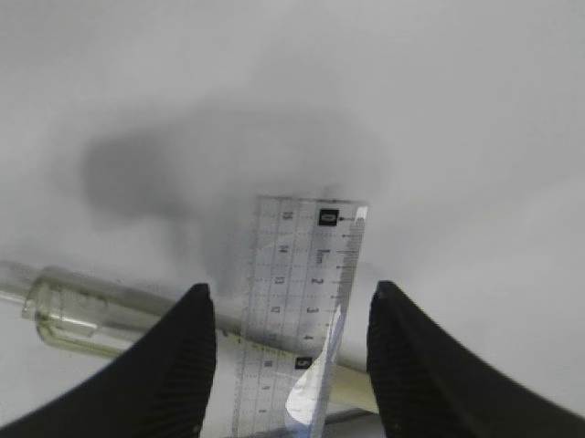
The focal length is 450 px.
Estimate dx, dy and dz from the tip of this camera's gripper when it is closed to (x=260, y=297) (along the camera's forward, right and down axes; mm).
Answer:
(9, -9, 2)

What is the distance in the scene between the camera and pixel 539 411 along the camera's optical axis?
0.211 feet

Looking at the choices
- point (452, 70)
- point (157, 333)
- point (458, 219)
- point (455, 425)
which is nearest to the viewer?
point (455, 425)

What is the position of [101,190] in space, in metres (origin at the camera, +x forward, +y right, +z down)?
(0.116, -0.050, -0.003)

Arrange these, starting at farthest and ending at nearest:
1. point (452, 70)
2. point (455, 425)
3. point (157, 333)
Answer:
point (452, 70) > point (157, 333) > point (455, 425)

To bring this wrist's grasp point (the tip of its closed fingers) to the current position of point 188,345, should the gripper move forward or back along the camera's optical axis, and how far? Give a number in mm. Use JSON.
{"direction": "back", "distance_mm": 28}

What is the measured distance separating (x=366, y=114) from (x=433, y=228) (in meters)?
0.042

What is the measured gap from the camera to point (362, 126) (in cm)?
11.6

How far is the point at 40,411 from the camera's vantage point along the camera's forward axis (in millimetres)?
67

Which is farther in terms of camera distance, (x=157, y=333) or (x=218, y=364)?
(x=218, y=364)

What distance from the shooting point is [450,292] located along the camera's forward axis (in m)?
0.146

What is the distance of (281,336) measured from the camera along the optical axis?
0.443 ft

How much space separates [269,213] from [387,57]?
0.049m

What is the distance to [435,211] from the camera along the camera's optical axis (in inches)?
5.16

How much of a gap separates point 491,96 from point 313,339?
85 millimetres

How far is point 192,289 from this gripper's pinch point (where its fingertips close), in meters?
0.026

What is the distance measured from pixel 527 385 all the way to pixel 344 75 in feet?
0.465

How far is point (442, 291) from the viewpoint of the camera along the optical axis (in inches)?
5.72

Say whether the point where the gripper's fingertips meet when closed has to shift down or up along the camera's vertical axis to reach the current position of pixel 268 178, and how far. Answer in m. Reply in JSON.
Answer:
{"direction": "up", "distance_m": 0.032}

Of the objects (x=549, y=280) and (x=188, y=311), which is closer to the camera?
(x=188, y=311)

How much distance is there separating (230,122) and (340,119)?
0.091 ft

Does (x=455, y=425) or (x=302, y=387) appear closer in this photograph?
(x=455, y=425)

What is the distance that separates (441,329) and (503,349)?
0.087 meters

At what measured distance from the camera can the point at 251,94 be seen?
0.358 ft

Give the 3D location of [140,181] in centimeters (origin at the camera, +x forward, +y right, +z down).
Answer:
(11.6, -4.0, -0.5)

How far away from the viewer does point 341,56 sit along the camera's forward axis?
108 mm

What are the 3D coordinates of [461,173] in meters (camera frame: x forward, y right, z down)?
(0.126, 0.047, -0.008)
